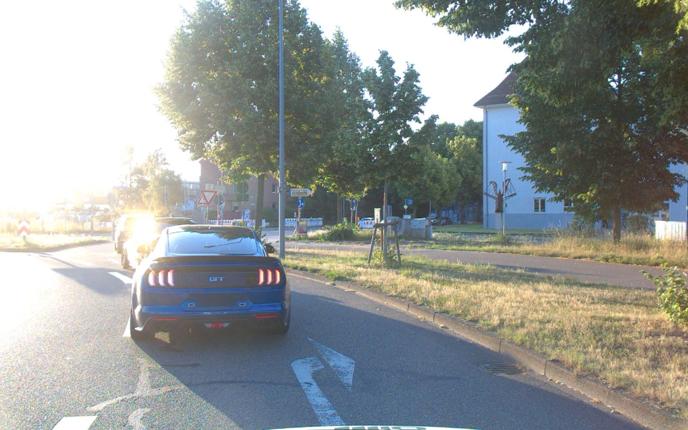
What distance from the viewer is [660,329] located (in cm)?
716

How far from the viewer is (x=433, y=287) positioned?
12.5m

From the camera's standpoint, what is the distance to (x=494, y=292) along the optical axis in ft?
37.8

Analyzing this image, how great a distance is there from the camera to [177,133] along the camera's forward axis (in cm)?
2403

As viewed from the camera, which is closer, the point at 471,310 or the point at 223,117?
the point at 471,310

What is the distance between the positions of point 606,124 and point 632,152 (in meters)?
1.22

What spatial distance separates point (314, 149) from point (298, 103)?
9.37 ft

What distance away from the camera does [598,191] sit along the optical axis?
18.5m

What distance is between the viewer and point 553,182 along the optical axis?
68.5 ft

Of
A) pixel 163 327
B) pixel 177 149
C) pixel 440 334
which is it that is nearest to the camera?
pixel 163 327

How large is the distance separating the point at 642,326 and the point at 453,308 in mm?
2804

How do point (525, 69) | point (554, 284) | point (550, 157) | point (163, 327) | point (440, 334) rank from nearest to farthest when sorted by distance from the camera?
point (163, 327) → point (440, 334) → point (525, 69) → point (554, 284) → point (550, 157)

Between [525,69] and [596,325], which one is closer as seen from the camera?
[596,325]

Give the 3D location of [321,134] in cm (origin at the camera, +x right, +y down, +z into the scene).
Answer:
(-111, -292, 2291)

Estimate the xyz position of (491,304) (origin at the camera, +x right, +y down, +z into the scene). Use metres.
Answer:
(2.40, 1.50, 9.76)

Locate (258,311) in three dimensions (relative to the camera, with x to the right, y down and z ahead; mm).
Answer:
(-1009, 1062, 6432)

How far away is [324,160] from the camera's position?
22045 millimetres

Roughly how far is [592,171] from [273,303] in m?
16.3

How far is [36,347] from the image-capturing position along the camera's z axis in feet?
22.9

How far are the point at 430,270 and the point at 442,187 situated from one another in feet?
190

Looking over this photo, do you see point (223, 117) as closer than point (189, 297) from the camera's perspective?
No

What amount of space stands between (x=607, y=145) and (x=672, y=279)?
1205 cm

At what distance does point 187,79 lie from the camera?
844 inches
